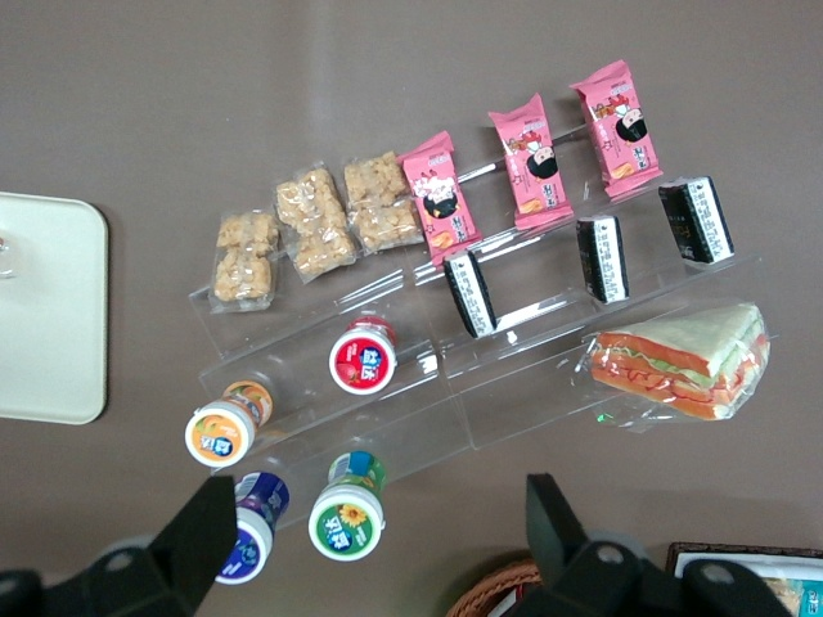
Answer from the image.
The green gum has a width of 5.3cm.
